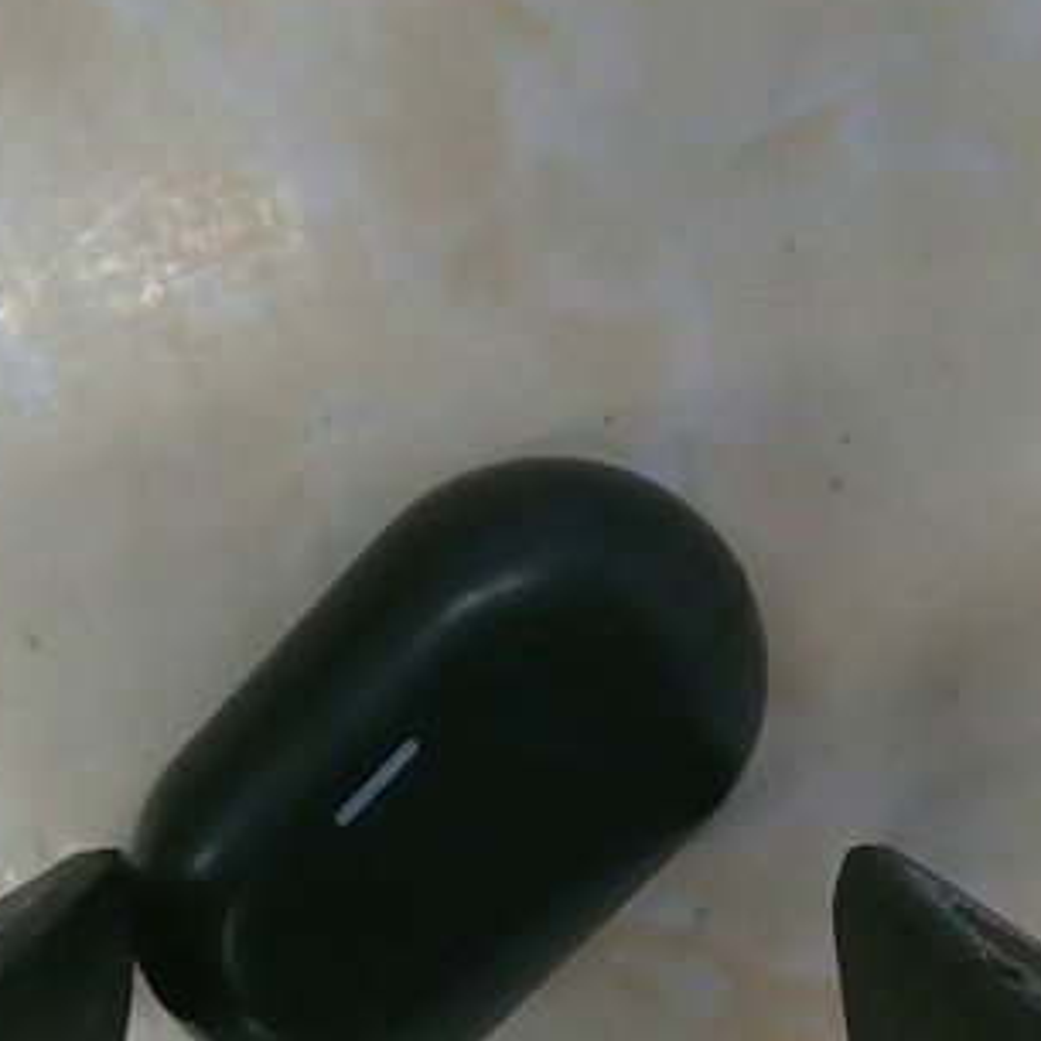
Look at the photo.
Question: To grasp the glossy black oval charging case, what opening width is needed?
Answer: 3.8 centimetres

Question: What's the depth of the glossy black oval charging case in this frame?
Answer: 12.6 centimetres

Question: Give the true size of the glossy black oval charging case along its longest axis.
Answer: 6.4 centimetres

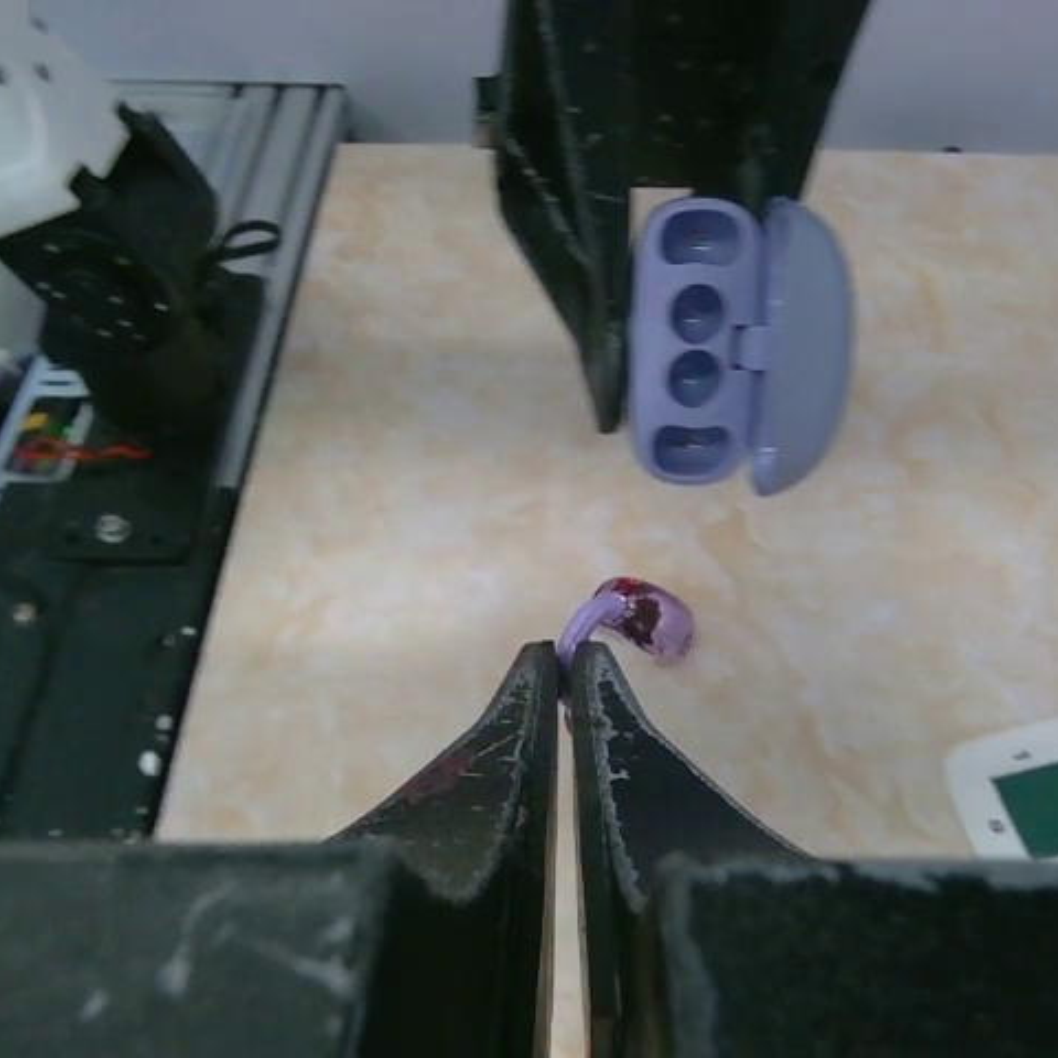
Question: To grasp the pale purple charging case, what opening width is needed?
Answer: 4.7 centimetres

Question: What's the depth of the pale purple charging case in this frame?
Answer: 20.7 centimetres

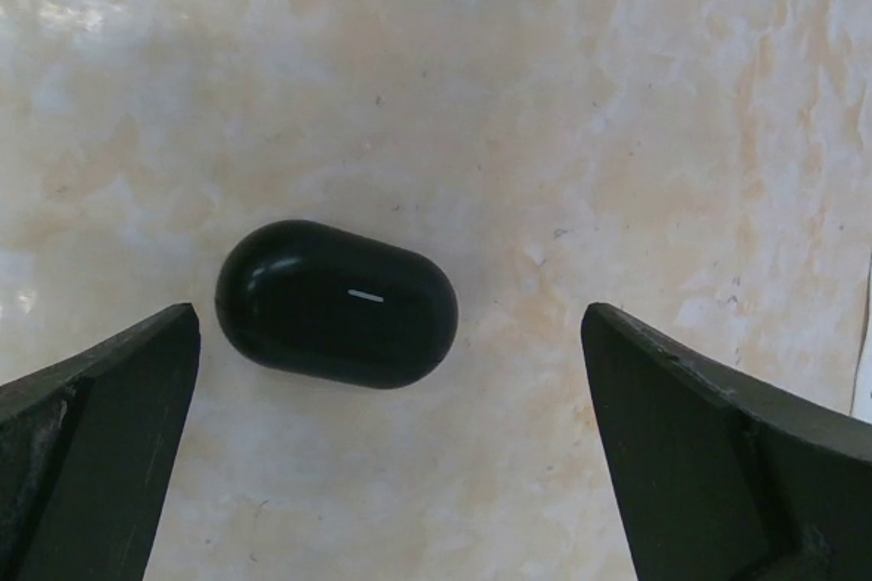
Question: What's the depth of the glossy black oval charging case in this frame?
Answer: 16.4 centimetres

